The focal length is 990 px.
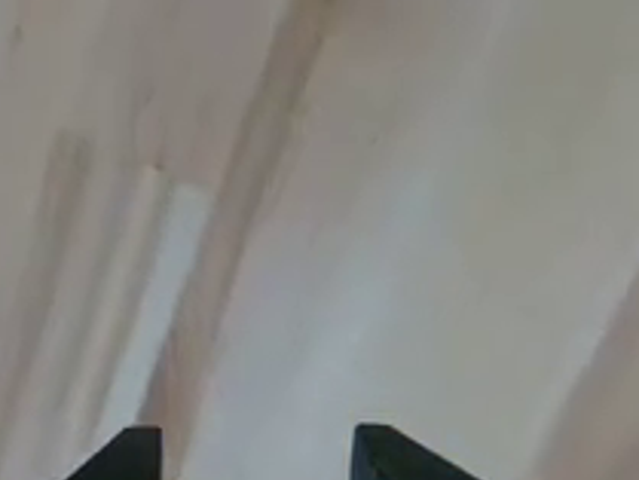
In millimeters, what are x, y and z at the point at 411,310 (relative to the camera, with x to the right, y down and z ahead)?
(21, 17, 239)

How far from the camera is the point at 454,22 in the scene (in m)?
0.22

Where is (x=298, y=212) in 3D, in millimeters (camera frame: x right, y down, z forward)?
(-6, -6, 235)

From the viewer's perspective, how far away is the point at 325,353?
0.24m

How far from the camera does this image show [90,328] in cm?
24.4

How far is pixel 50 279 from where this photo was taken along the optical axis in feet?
0.79

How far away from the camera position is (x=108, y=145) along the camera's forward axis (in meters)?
0.23

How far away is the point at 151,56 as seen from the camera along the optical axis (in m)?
0.23

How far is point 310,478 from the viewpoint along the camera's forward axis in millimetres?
251

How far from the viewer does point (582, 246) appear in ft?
0.77

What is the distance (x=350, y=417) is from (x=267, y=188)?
6.1cm

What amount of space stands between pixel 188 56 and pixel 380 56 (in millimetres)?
43

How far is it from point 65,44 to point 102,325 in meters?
0.07

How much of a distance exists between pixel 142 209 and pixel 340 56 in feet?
0.19

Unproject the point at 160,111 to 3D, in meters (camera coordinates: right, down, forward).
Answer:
(-0.038, -0.030, 0.231)

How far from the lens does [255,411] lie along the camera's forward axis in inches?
9.73

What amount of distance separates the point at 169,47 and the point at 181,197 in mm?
35
